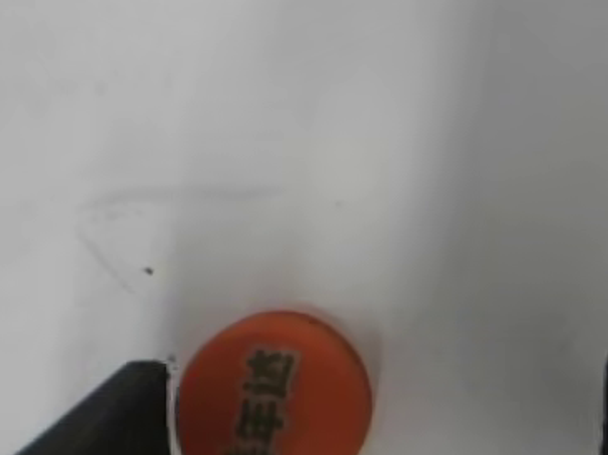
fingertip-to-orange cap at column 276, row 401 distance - 1.7 centimetres
